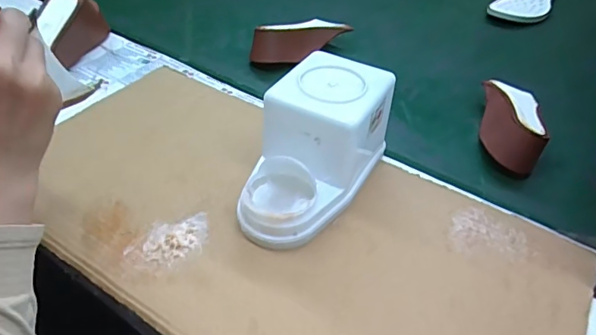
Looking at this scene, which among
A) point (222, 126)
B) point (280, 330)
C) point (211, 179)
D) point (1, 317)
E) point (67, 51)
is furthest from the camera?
point (67, 51)

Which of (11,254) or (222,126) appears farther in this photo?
(222,126)

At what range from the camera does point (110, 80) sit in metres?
0.61

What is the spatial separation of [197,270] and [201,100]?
0.852 ft

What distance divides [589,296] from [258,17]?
0.64 metres

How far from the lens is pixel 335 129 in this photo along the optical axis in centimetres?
41.0

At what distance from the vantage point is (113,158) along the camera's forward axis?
19.72 inches

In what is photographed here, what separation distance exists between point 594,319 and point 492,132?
0.24 metres

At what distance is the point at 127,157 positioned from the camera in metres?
0.50

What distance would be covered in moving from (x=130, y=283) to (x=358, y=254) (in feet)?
0.65

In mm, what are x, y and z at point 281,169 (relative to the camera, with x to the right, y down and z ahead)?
(-16, 2, 450)

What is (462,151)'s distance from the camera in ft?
1.85

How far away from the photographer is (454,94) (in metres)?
0.67

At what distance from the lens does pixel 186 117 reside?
0.56 meters

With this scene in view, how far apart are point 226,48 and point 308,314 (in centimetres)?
47.8

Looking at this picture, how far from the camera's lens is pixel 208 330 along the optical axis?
35.7 cm

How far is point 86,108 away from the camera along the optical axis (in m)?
0.57

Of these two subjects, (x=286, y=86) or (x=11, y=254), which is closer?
(x=11, y=254)

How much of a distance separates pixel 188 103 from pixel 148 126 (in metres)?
0.06

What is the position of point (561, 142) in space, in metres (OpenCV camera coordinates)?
(0.320, -0.031, 0.560)

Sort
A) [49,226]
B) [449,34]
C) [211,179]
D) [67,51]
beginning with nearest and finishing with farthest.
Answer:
1. [49,226]
2. [211,179]
3. [67,51]
4. [449,34]

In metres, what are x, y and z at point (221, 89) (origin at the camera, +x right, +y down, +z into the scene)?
(-0.102, -0.104, 0.609)

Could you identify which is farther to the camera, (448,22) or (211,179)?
(448,22)
